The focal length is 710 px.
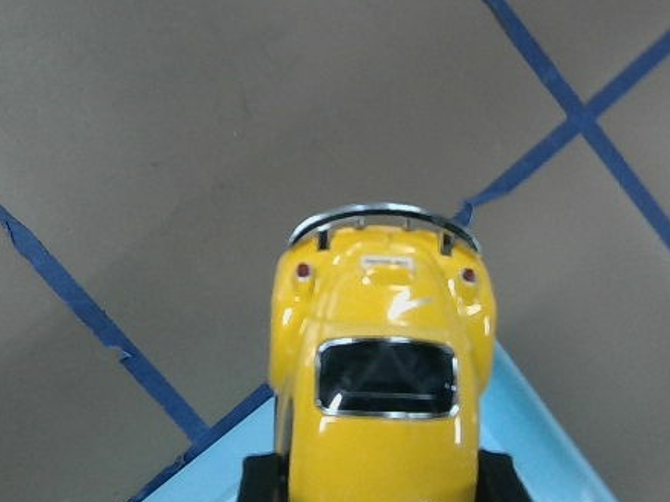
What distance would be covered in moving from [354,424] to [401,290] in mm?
31

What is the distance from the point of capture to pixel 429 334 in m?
0.147

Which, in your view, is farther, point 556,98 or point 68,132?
point 556,98

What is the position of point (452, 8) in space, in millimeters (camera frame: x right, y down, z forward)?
(55, -115, 334)

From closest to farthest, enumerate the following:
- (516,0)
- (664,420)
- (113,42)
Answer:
(113,42)
(516,0)
(664,420)

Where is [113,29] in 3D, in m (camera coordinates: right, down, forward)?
(-0.099, -0.099, 0.313)

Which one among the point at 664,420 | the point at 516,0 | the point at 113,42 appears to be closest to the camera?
the point at 113,42

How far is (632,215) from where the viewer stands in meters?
0.354

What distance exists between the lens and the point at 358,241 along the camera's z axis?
16.5 cm

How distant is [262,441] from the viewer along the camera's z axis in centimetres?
32.6

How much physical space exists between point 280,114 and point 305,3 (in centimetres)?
5.2

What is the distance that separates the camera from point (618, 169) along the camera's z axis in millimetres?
351

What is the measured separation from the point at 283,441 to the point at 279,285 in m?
0.036

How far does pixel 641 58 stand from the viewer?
0.349 m

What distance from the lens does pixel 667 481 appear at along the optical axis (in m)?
0.366

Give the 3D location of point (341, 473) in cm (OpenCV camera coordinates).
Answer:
(0.1, 4.4, 14.0)

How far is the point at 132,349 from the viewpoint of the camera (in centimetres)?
32.4

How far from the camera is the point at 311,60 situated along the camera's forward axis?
32.6 cm

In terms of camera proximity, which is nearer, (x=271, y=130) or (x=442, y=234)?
(x=442, y=234)

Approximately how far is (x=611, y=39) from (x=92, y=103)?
249mm

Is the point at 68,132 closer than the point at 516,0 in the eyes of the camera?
Yes

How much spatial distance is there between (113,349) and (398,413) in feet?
0.705

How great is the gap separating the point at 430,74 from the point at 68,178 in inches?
6.84
